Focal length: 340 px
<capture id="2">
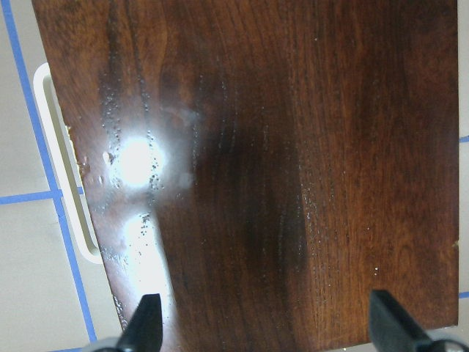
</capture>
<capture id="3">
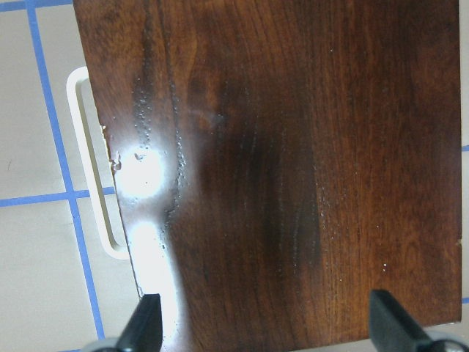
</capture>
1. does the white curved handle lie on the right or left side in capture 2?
Left.
